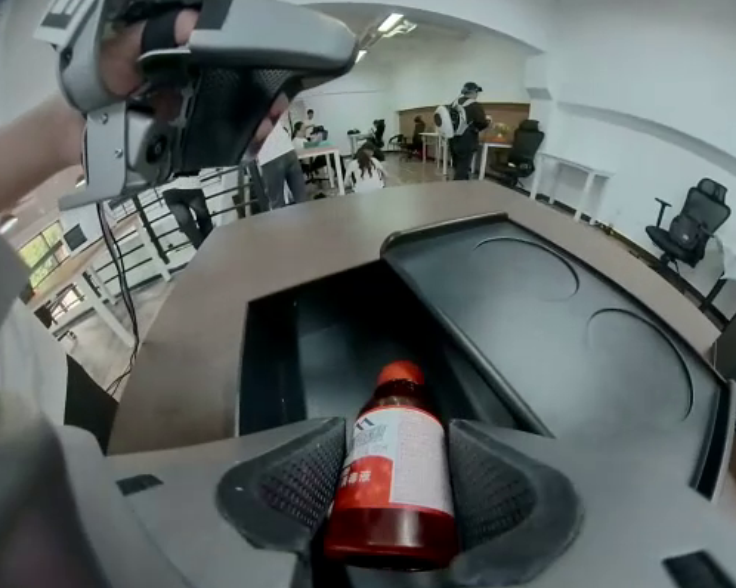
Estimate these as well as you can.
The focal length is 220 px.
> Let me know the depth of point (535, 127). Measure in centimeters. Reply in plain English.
The estimated depth of point (535, 127) from the camera is 232.0 cm.
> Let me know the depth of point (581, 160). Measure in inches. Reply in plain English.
The depth of point (581, 160) is 78.6 in.
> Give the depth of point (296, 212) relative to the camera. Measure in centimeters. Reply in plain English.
The z-distance from the camera to point (296, 212) is 54.4 cm.
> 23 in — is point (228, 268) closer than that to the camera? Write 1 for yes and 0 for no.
1
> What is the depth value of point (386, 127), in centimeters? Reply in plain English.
The camera is separated from point (386, 127) by 663.7 cm.
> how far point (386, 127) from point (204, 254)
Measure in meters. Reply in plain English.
The 3D distance between point (386, 127) and point (204, 254) comes to 8.323 m.
